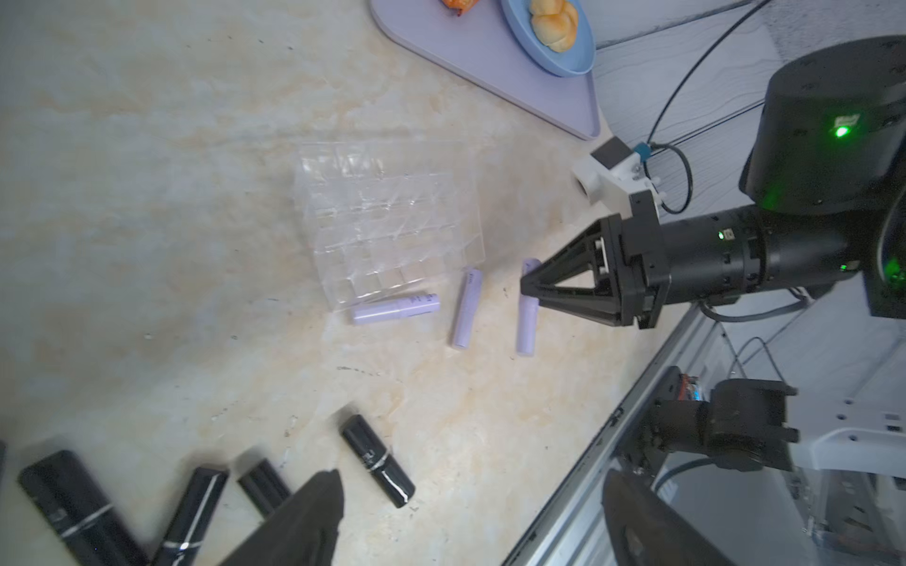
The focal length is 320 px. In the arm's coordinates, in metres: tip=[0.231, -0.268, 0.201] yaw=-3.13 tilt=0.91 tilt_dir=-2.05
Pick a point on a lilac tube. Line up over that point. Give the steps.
Lilac tube: at (473, 278)
Spot straight below the gripper: (342, 435)
Error right in the image ≈ 0.114 m
Error up in the image ≈ 0.137 m
Image right, in the arm's axes = (cos(yaw), sin(yaw)) = (cos(-3.13), sin(-3.13)) = (-1.000, -0.012)
Image up, in the arm's axes = (-sin(yaw), cos(yaw)) = (0.012, -1.000)
Move = error right × image right + error up × image up = 0.114 × (-1.000, -0.012) + 0.137 × (0.012, -1.000) = (-0.112, -0.138) m
Target = tip + move = (0.231, -0.268) + (-0.112, -0.138) = (0.119, -0.406) m
Distance to move = √((-0.112)² + (-0.138)²) = 0.178 m
Lined up before the move (within 0.02 m)? 0.178 ≥ 0.02, so no
